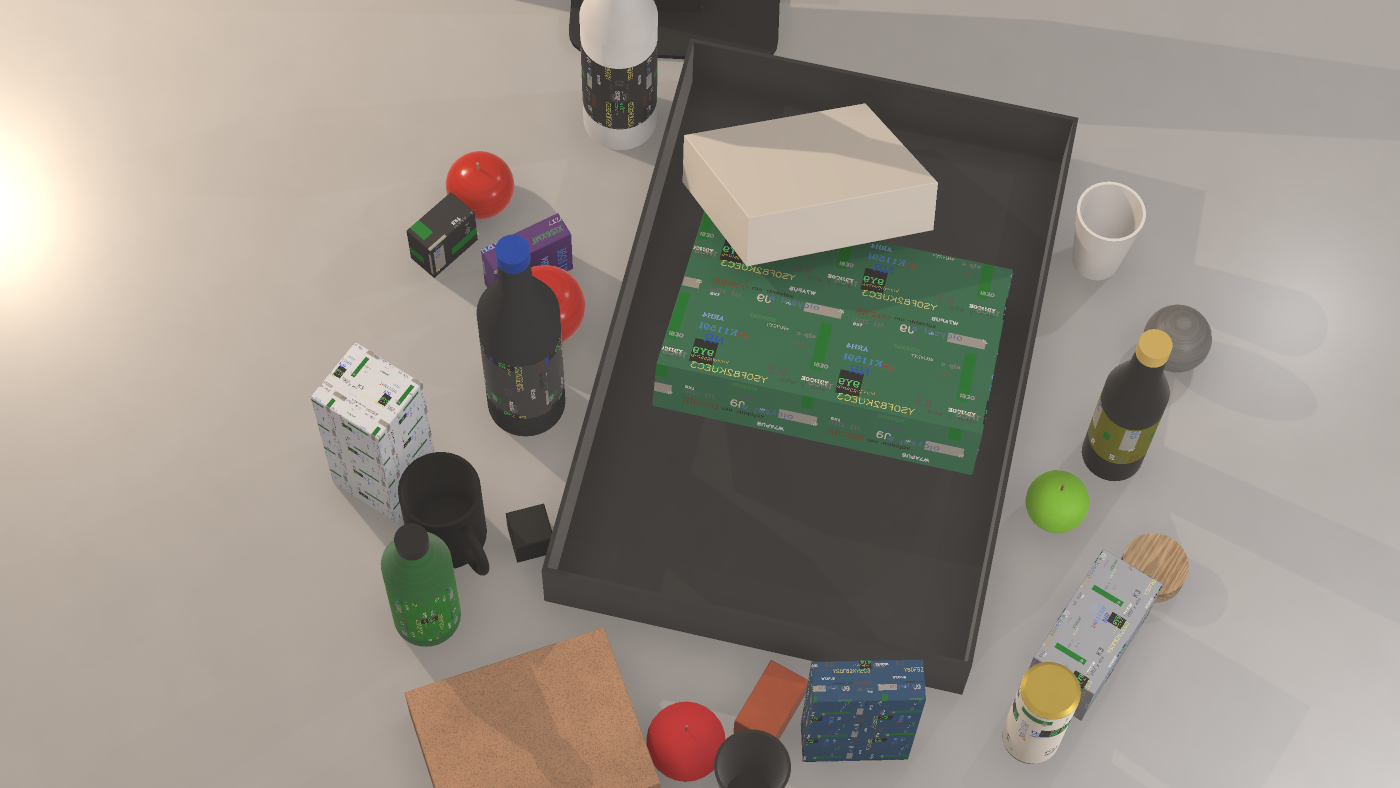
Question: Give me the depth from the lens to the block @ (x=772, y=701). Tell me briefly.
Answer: The camera is separated from the block @ (x=772, y=701) by 2.30 metres.

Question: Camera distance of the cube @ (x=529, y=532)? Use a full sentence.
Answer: Looking through the camera, the cube @ (x=529, y=532) is about 2.37 metres away.

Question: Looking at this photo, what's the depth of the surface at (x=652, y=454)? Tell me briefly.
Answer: The surface at (x=652, y=454) is at a depth of 2.45 metres.

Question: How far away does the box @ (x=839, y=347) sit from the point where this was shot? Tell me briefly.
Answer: The camera is separated from the box @ (x=839, y=347) by 2.39 metres.

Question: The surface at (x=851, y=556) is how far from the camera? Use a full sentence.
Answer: The camera's distance to the surface at (x=851, y=556) comes out to 2.40 metres.

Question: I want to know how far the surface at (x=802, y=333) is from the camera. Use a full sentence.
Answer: From the look of it, the surface at (x=802, y=333) is 2.40 metres from the camera.

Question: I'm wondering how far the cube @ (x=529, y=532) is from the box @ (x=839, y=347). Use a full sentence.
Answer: The vector from the box @ (x=839, y=347) to the cube @ (x=529, y=532) has a length of 0.34 metres.

